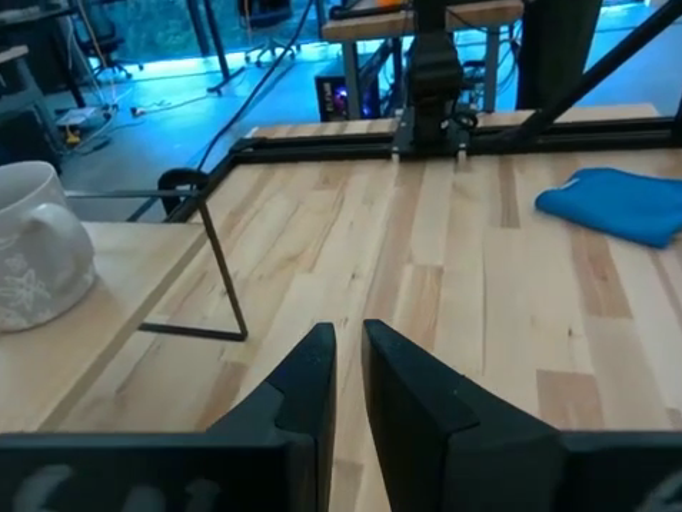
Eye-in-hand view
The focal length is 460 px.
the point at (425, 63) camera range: 70 cm
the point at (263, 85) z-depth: 436 cm
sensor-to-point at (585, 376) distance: 42 cm
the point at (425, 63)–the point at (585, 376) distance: 49 cm
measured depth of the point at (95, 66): 483 cm
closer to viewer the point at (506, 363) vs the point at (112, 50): The point at (506, 363)
